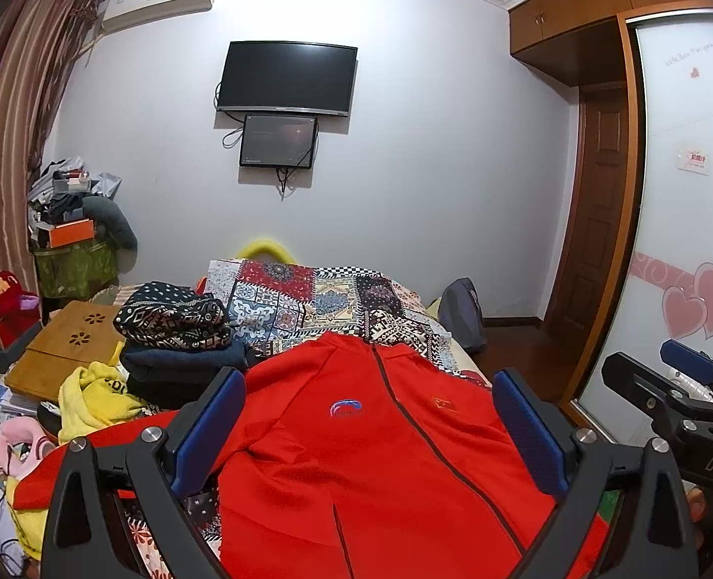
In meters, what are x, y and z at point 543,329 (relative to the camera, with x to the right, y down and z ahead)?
(1.508, 0.328, 2.123)

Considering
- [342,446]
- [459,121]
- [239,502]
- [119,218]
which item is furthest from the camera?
[459,121]

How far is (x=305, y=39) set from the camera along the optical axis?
1269mm

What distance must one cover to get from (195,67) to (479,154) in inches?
71.52

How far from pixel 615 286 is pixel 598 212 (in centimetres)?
99.8

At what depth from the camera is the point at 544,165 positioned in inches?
69.81

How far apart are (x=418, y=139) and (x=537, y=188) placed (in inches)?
38.82

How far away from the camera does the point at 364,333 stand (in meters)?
0.799

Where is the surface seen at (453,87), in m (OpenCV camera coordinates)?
(0.578, -1.234, 1.497)

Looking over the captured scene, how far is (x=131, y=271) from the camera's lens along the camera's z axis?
155.0 cm

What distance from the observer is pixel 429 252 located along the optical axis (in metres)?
1.865

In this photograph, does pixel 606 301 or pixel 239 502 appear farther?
pixel 606 301

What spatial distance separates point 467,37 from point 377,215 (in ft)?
4.541

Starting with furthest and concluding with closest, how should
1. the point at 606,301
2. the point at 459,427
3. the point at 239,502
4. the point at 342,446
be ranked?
the point at 606,301
the point at 459,427
the point at 342,446
the point at 239,502

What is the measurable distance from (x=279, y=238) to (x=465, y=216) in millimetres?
1150

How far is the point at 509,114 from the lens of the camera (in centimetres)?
160.4

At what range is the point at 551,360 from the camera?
171.0 cm

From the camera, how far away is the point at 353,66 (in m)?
1.329

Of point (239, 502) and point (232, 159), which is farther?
point (232, 159)

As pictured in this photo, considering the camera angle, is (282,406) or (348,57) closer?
(282,406)

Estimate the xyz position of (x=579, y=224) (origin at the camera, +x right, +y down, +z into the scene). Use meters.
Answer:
(1.614, -0.470, 1.748)

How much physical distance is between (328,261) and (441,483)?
1537mm

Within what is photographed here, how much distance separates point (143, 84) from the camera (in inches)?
45.75
